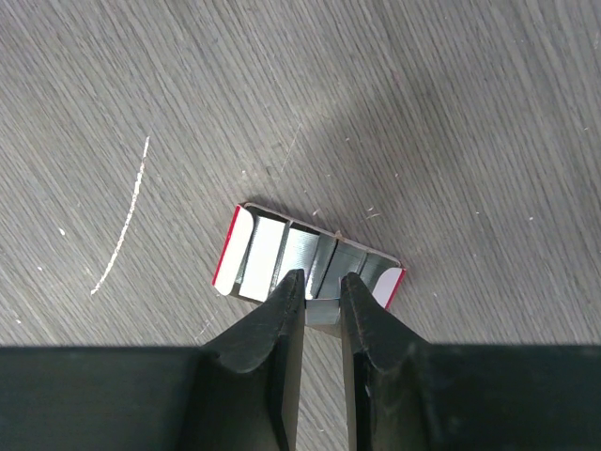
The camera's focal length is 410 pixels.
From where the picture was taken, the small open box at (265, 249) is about 16.5 centimetres away.
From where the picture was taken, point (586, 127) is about 14.2 centimetres away.
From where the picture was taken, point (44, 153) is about 17.6 centimetres away.
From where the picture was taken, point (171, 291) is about 18.7 centimetres away.
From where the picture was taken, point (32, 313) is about 20.1 centimetres away.
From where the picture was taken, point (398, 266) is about 16.2 centimetres away.
